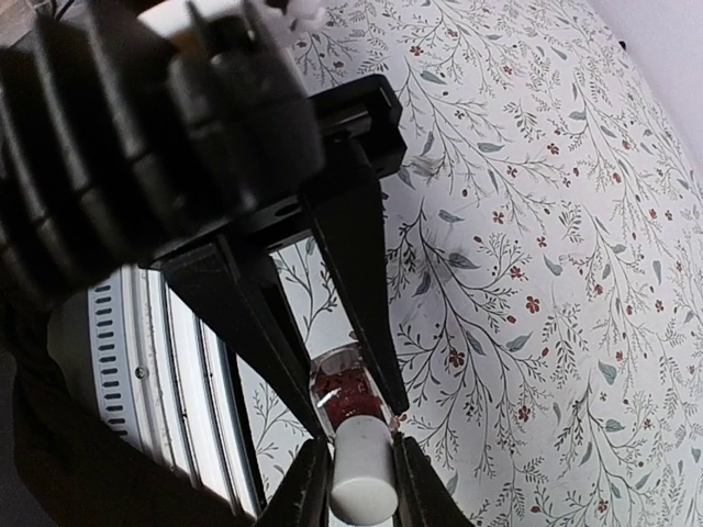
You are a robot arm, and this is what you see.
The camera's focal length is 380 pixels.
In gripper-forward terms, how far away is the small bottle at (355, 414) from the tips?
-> 11 mm.
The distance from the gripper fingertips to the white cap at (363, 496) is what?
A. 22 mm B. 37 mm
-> A
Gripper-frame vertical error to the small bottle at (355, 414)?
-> 4 mm up.
